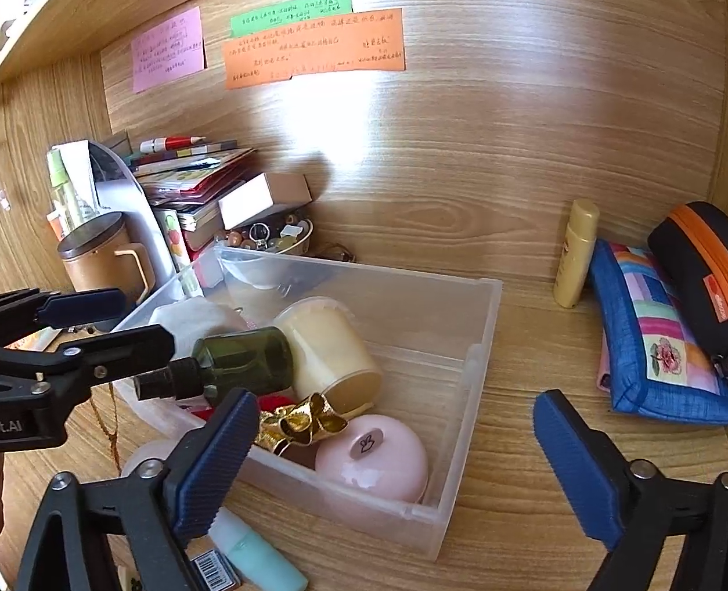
* **far object the spot at pixel column 537, row 265 vs the spot at pixel column 415, row 307:** the spot at pixel column 537, row 265
* **the spot at pixel column 599, row 119 vs the spot at pixel column 668, row 409 nearer:** the spot at pixel column 668, row 409
* **viewer distance to the spot at pixel column 518, row 33:** 9.1 in
